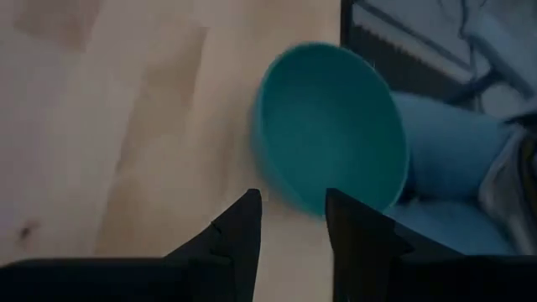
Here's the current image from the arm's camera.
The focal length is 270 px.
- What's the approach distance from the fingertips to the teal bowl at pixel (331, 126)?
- 189 mm
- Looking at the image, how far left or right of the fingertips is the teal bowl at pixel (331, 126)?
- Right: 55 mm
